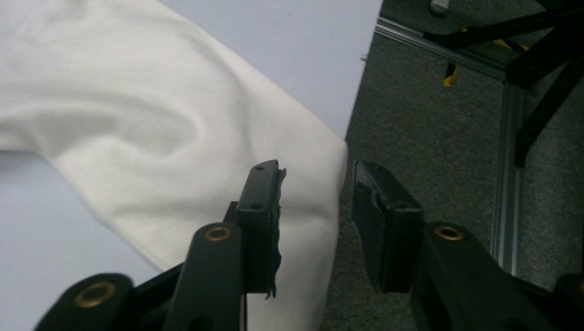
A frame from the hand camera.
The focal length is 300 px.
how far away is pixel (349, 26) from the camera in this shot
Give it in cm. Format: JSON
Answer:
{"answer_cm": 18.6}
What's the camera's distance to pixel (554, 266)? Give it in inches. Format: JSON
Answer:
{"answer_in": 35.3}
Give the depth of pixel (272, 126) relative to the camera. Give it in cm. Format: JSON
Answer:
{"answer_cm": 15.0}
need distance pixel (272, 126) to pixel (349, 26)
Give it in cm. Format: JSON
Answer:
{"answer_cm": 8.8}
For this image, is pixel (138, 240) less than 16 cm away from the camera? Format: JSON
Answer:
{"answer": true}
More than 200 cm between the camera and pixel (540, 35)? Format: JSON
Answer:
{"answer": false}
